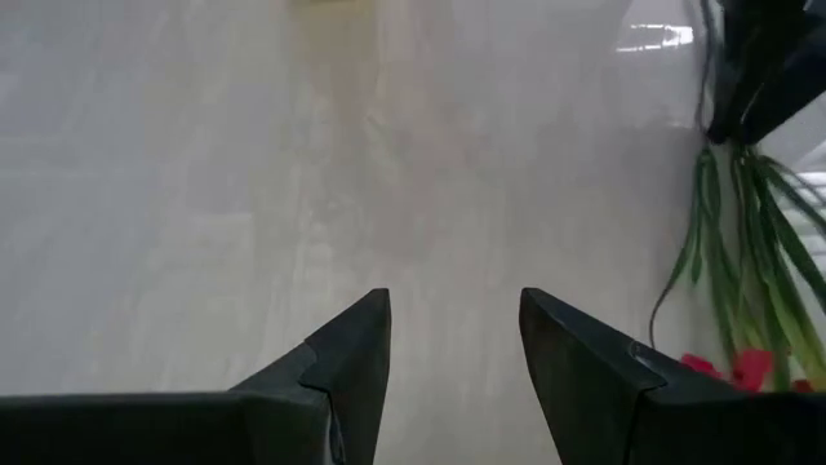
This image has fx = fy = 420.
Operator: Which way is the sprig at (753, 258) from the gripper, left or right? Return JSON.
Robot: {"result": "right"}
